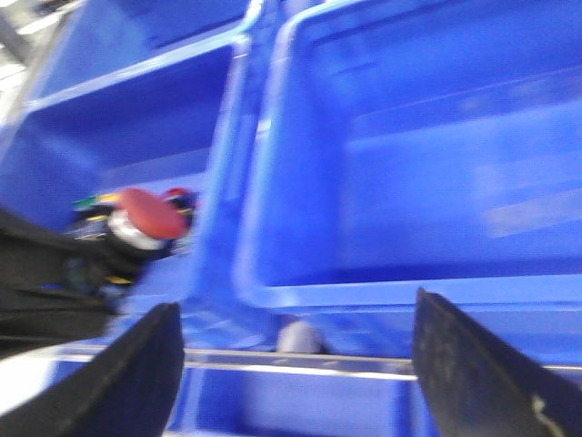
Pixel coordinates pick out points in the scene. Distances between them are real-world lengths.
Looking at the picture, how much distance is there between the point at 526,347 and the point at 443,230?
15.1 centimetres

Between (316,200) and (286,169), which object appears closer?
(286,169)

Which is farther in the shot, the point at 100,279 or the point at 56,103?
the point at 56,103

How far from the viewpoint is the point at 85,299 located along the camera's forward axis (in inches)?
9.34

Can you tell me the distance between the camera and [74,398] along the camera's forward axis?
2.85 inches

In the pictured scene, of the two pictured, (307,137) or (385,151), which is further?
(385,151)

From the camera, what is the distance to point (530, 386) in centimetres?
7.2

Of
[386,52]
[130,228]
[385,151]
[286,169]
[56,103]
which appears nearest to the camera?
[130,228]

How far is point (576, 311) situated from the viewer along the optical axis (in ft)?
0.833

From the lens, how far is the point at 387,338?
0.352 m

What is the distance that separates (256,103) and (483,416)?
44.0cm

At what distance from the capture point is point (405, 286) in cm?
27.3

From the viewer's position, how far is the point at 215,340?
46.1 cm

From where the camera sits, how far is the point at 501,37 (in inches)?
17.89

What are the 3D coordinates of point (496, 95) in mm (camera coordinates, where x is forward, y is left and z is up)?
(502, -231, 126)

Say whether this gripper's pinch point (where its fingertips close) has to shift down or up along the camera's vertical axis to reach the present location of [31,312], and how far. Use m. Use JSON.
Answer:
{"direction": "down", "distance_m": 0.019}

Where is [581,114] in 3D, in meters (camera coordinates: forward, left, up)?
(0.447, -0.290, 0.093)

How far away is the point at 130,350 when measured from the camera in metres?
0.087

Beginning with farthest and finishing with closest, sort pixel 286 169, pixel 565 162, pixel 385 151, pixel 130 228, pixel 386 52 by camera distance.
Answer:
pixel 385 151
pixel 386 52
pixel 565 162
pixel 286 169
pixel 130 228

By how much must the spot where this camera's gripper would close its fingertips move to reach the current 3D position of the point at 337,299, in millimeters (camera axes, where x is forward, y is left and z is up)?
(173, -29, -27)

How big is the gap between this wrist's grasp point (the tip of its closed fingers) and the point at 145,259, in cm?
14.5

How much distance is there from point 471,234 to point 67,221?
2.000ft

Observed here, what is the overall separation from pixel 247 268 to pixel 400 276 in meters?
0.188

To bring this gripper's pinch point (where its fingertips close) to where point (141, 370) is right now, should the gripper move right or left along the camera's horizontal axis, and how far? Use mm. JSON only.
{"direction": "left", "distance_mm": 32}

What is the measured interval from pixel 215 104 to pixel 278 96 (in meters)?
0.208

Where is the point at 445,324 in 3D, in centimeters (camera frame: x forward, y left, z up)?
(9.6, -3.3, -2.5)
